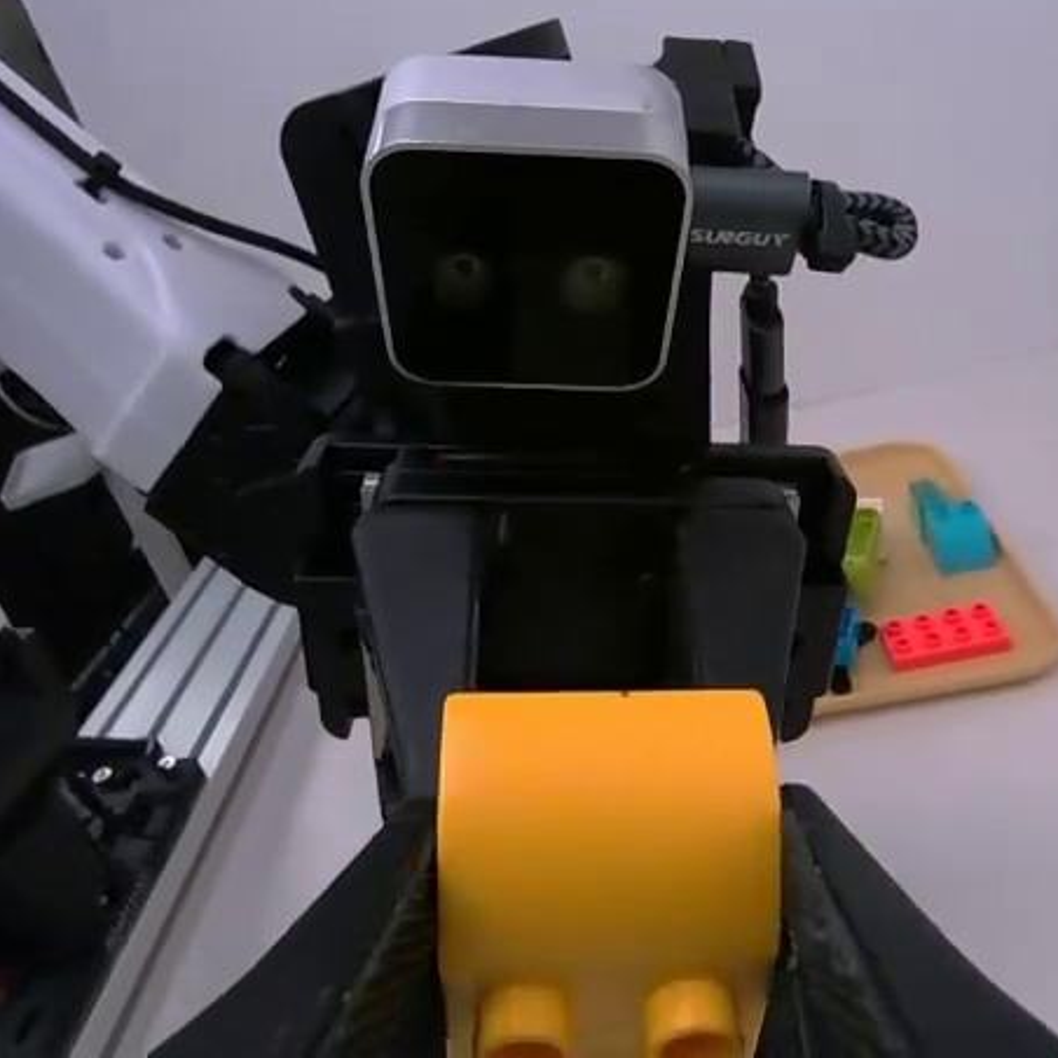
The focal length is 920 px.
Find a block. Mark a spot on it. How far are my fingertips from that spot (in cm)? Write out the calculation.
Where the fingertips would meet: at (606, 843), depth ≈ 9.5 cm
Block: at (612, 834), depth ≈ 8.3 cm
Forward = object depth − fingertip depth = 8.3 − 9.5 = -1.2 cm
Right of the fingertips ≈ 0.0 cm
Down from the fingertips ≈ -0.5 cm
Straight-line distance = √(forward² + right² + down²) = √((-1.2)² + 0.0² + (-0.5)²) = 1.3 cm
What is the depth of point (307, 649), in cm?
17.6
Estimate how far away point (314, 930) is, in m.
0.065
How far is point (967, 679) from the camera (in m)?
0.481
